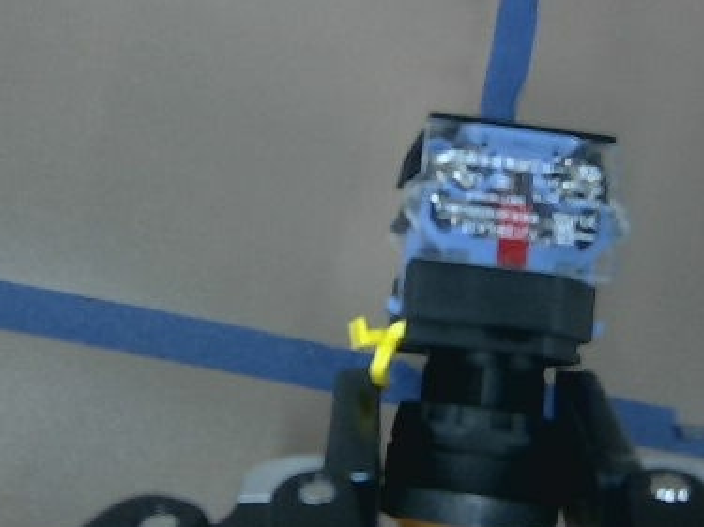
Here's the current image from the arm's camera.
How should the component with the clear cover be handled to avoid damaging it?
Grip it gently and avoid dropping it.
Okay, point (x=192, y=85) versus the spot near (x=517, y=209): which one's closer to the camera? Tell me briefly.
Going with the spot near (x=517, y=209).
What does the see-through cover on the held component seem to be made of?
It seems to be made of clear plastic.
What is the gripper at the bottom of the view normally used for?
It is normally used for grasping and holding objects.
